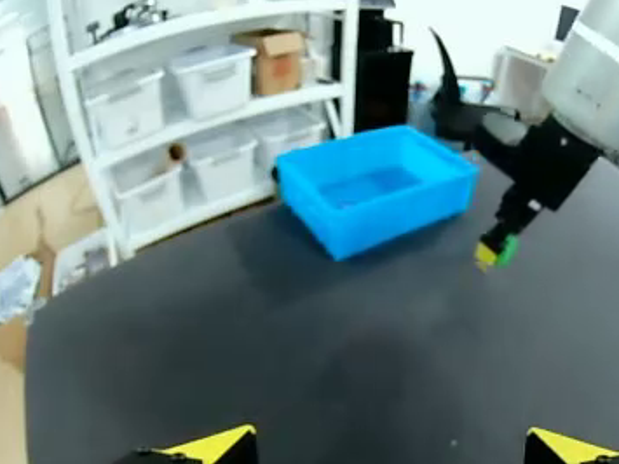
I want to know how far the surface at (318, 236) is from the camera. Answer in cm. 45.6cm
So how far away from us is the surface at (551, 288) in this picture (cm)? 37.4cm
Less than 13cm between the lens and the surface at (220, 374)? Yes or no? no
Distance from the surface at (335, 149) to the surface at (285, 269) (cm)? 20.8cm
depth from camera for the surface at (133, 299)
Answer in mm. 412mm
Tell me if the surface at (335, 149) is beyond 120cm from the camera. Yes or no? no
